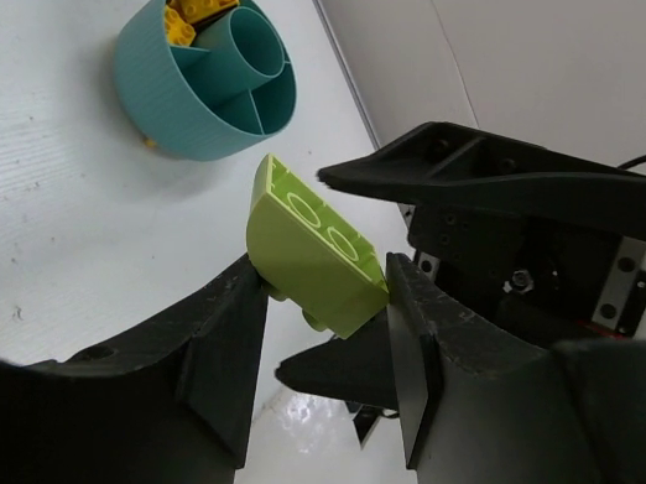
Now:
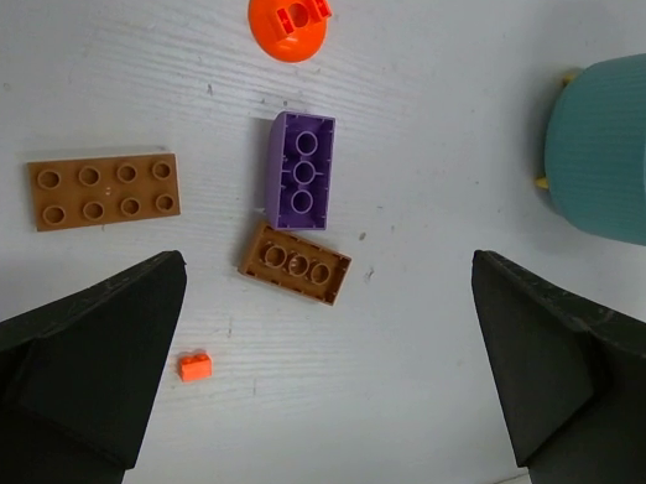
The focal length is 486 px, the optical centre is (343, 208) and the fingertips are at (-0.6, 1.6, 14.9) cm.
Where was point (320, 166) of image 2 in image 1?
out of view
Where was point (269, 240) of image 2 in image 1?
out of view
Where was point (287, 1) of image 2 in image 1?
out of view
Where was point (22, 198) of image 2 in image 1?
out of view
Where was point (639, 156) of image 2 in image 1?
[185, 89]
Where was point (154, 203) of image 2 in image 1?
out of view
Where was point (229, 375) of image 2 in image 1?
out of view
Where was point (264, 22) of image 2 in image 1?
out of view
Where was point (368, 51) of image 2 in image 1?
out of view
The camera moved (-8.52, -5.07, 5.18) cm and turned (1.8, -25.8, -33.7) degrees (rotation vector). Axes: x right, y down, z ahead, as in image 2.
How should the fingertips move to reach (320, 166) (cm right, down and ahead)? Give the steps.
Same point in image 1: out of view, so can't triangulate
Estimated depth: about 27.3 cm
Right of the camera = (x - centre x) * depth / focal length = (320 - 343) * 27.3 / 486 = -1.3 cm
Down from the camera = (y - centre y) * depth / focal length = (166 - 208) * 27.3 / 486 = -2.4 cm
From the fingertips = (right, down, depth) - fingertips = (-1.3, -2.4, 27.3) - (-0.6, 1.6, 14.9) = (-0.7, -4.0, 12.4) cm
Between the fingers? no
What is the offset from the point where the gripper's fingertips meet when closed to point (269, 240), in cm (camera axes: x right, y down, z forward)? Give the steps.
Same point in image 1: out of view, so can't triangulate
Estimated depth: about 27.5 cm
Right of the camera = (x - centre x) * depth / focal length = (269 - 343) * 27.5 / 486 = -4.2 cm
Down from the camera = (y - centre y) * depth / focal length = (240 - 208) * 27.5 / 486 = 1.8 cm
From the fingertips = (right, down, depth) - fingertips = (-4.2, 1.8, 27.5) - (-0.6, 1.6, 14.9) = (-3.6, 0.2, 12.6) cm
Between the fingers? no
